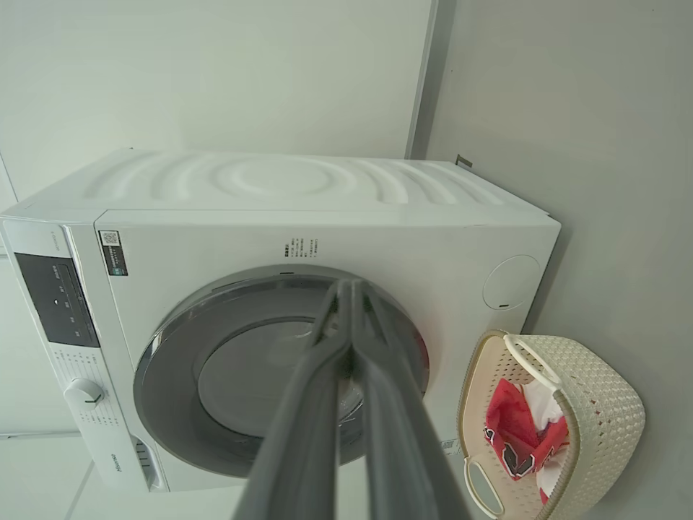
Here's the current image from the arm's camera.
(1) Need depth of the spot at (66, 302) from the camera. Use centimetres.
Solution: around 40.8 centimetres
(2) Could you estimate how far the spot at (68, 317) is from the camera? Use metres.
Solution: around 0.417 metres
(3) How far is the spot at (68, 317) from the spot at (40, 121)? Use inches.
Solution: around 24.4 inches
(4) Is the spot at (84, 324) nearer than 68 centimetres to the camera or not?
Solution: yes
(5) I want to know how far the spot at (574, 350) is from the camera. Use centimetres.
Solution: around 44.6 centimetres
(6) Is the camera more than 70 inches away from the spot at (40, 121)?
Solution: no
